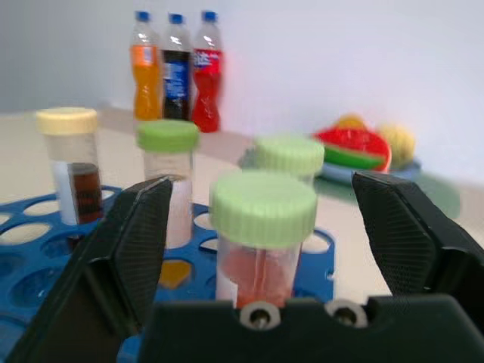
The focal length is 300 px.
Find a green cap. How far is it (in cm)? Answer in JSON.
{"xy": [261, 209], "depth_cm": 8.5}
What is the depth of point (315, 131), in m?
0.601
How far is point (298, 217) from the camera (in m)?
0.084
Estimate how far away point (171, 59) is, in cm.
66.3
